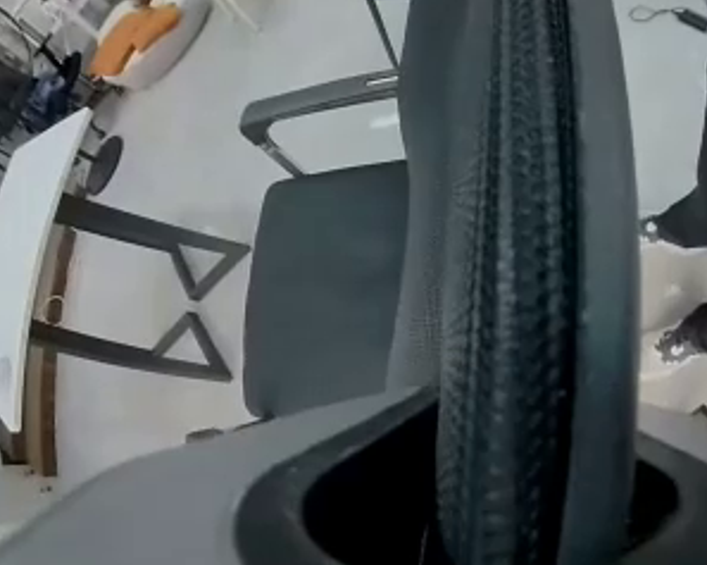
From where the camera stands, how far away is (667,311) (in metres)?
0.74

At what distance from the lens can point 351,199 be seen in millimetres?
716

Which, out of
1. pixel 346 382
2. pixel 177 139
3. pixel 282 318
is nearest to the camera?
pixel 346 382

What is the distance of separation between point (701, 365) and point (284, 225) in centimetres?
111.5

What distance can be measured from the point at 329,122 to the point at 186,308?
94.1 centimetres

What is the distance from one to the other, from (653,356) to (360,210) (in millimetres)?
819

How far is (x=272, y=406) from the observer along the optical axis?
0.74 metres

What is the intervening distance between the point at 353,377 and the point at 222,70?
1923 mm

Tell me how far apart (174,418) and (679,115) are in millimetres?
2153

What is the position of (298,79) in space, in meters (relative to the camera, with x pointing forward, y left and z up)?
(1.528, 0.294, 0.896)

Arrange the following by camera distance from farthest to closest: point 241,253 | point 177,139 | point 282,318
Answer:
point 177,139, point 241,253, point 282,318

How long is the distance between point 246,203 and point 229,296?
372 millimetres

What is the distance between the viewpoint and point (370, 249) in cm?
68.1

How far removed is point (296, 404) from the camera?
715mm

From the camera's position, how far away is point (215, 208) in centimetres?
158.7

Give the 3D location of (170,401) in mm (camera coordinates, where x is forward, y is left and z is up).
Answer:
(1496, 752, -486)

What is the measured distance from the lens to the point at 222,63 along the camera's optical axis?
187.0cm

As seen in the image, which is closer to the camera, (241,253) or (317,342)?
(317,342)

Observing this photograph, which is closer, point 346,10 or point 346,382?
point 346,382

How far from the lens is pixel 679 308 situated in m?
0.72

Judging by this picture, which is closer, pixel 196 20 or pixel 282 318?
pixel 282 318

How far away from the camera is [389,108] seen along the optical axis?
1253 mm

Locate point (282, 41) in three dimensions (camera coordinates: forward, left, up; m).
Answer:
(1.667, 0.441, 1.201)
